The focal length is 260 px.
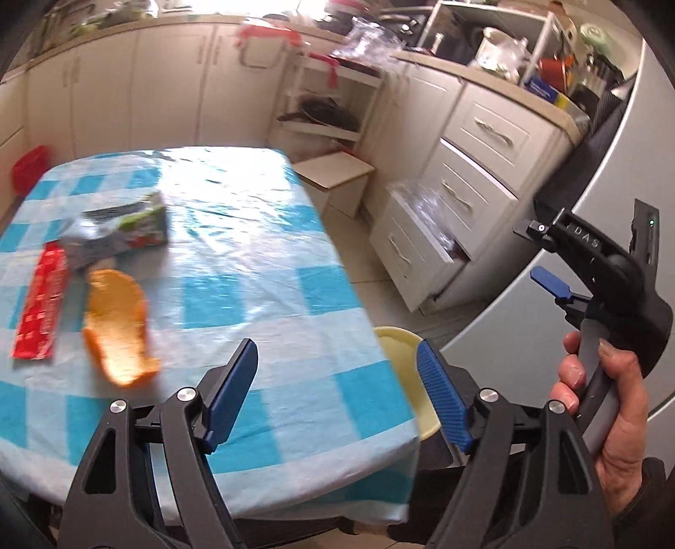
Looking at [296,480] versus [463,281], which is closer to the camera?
[296,480]

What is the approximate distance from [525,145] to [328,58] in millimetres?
737

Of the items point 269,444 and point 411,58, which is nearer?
point 269,444

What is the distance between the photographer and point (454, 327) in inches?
34.99

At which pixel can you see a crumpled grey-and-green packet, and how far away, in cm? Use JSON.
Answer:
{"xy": [122, 230], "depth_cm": 17.4}

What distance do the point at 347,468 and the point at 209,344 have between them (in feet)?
0.438

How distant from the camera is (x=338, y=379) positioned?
0.612 feet

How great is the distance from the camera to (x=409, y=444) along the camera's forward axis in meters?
0.159

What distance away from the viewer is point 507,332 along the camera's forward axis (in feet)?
1.360

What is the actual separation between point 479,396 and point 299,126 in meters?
1.079

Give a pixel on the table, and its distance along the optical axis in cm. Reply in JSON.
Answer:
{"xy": [261, 236], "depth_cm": 27.4}

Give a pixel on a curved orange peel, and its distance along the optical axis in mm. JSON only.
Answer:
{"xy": [116, 325], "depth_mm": 142}

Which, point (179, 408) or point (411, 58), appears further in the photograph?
point (411, 58)

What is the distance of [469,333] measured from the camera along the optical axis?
0.496 meters

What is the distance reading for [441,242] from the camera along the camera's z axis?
0.662 metres

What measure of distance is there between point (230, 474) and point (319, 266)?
0.677 feet

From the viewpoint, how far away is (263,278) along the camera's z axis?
23.5 cm

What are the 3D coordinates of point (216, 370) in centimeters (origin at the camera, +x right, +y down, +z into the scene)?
(-4.6, 3.7, 8.8)

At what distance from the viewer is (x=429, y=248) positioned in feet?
2.175

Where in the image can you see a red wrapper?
(40,306)

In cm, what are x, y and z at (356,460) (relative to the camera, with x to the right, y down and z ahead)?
(1.4, 12.6, 14.3)
